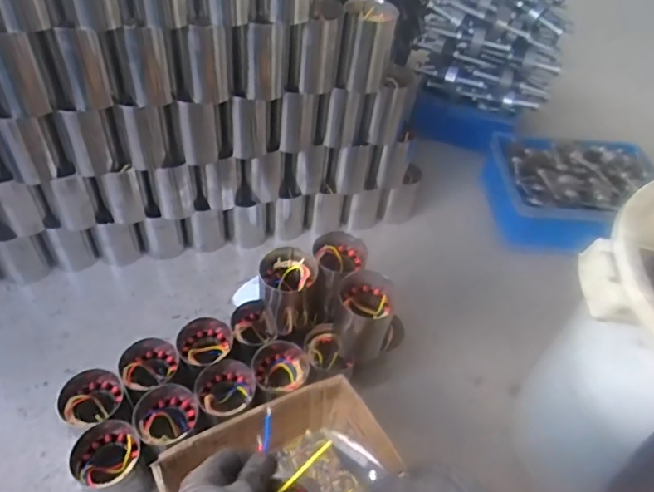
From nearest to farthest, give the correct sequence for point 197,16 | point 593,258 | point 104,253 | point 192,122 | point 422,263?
1. point 593,258
2. point 197,16
3. point 192,122
4. point 104,253
5. point 422,263

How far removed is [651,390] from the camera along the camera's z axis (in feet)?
1.78

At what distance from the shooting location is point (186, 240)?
1081mm

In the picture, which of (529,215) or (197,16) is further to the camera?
(529,215)

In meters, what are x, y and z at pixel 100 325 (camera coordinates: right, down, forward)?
(-0.427, 0.150, 0.947)

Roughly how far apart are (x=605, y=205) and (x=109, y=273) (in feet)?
3.51

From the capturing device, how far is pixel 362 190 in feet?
3.65

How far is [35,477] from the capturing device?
29.91 inches

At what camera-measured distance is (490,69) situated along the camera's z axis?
122.2 centimetres

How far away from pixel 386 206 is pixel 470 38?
1.487 feet

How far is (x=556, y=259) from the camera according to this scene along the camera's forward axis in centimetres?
105.7

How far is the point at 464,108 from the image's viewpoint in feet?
4.34

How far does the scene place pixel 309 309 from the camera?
0.89 meters

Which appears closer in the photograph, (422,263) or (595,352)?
(595,352)

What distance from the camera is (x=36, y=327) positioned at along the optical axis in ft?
3.09

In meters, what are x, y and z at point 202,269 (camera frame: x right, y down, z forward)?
(-0.270, 0.051, 1.082)

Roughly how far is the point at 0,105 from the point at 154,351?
438 mm

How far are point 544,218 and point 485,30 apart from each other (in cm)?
46.5

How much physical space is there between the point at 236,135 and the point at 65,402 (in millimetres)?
511

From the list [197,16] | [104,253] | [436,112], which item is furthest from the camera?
[436,112]

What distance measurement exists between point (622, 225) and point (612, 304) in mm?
105

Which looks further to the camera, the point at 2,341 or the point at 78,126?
the point at 2,341

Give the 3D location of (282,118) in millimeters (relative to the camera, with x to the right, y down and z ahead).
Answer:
(-81, -232, 915)
